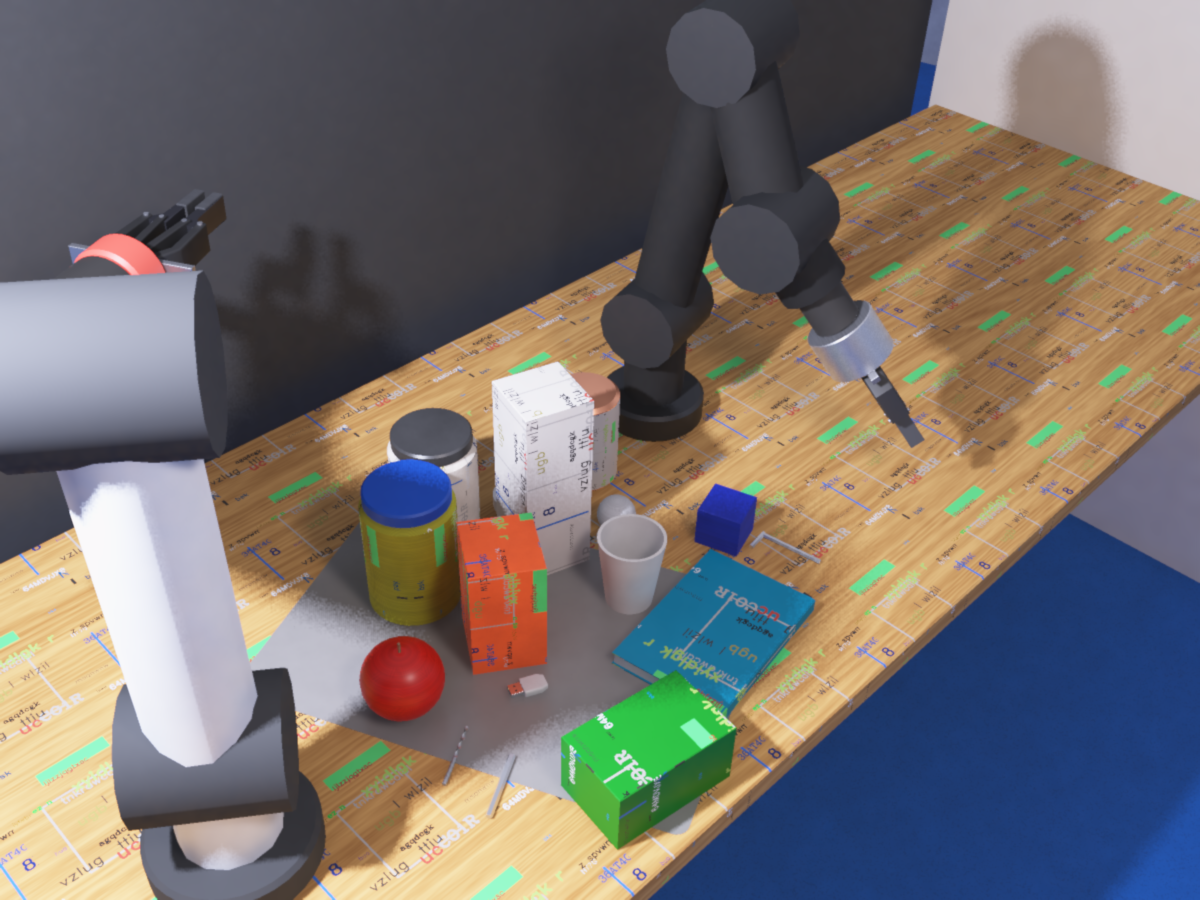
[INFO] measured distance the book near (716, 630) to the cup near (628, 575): 3.9in
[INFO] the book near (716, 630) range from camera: 46.3in
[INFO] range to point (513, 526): 44.1in
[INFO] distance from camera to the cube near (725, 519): 49.3in
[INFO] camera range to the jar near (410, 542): 44.0in
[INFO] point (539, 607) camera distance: 43.7in
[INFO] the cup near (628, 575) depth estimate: 45.9in
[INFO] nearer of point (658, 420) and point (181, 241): point (181, 241)
